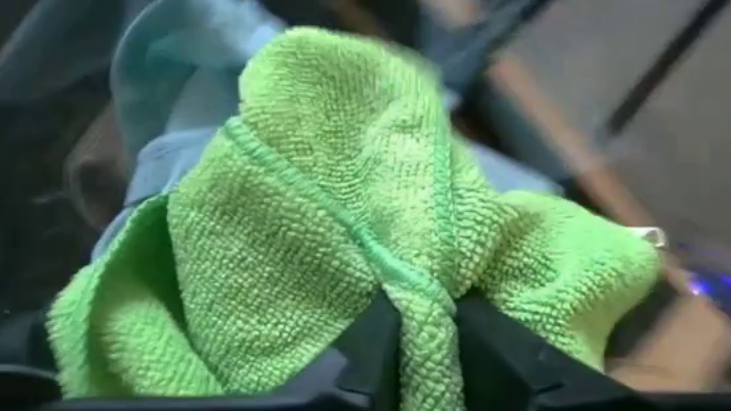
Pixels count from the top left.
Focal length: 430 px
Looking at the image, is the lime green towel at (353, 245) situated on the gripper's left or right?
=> Left
